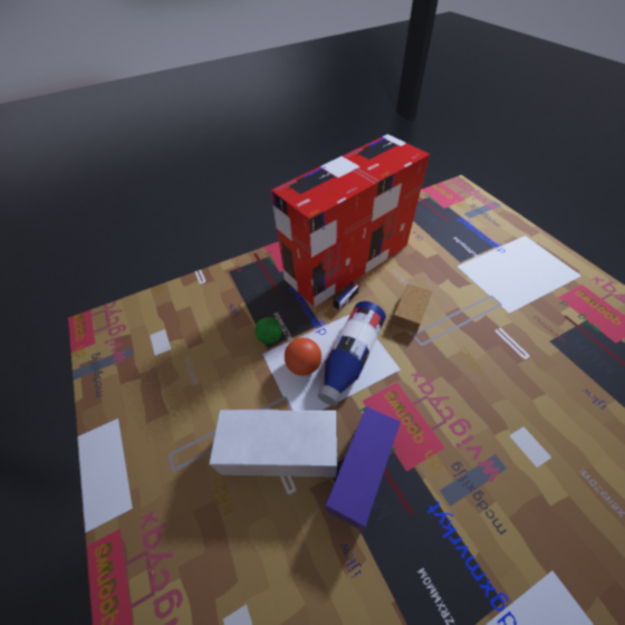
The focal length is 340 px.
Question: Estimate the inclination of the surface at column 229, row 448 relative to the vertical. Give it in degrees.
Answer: 90°

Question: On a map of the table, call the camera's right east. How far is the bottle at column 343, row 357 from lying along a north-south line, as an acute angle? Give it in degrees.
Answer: 29°

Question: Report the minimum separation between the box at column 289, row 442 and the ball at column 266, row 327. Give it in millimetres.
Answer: 123 mm

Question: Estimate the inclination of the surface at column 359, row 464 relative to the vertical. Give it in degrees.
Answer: 90°

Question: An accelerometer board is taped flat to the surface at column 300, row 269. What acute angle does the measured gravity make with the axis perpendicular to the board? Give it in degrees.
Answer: 90°

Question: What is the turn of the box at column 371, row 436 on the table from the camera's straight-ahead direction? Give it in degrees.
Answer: 29°

